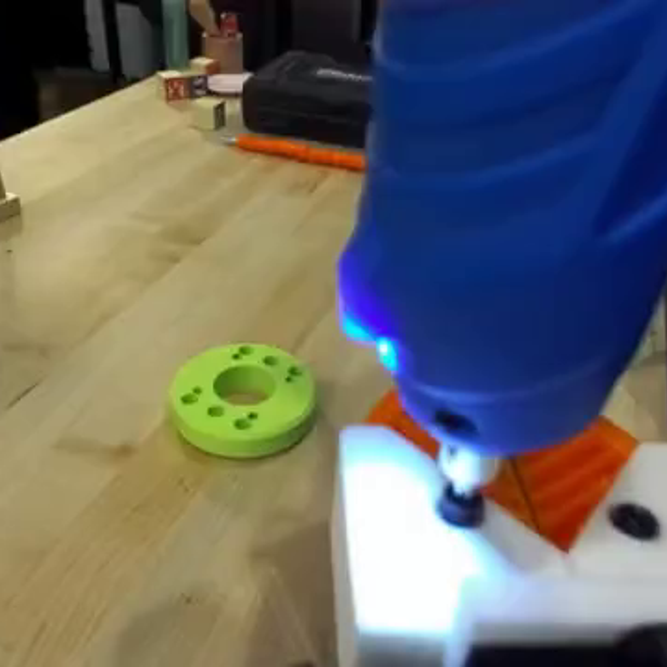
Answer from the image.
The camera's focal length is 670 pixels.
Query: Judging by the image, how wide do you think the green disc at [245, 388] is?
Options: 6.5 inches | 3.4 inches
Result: 3.4 inches
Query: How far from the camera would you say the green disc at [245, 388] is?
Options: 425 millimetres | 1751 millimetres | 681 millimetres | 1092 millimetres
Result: 425 millimetres
